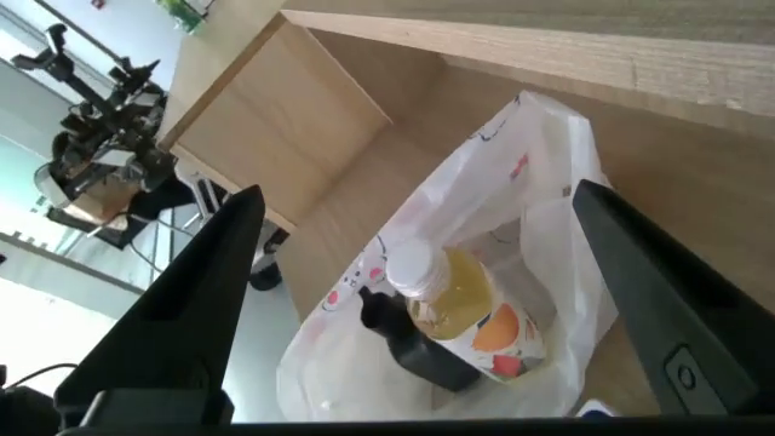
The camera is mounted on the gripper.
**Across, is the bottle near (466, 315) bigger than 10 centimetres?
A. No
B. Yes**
A

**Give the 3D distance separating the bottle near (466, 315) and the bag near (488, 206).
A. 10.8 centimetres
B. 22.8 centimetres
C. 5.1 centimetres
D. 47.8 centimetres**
A

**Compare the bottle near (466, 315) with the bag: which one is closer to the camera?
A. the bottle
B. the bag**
A

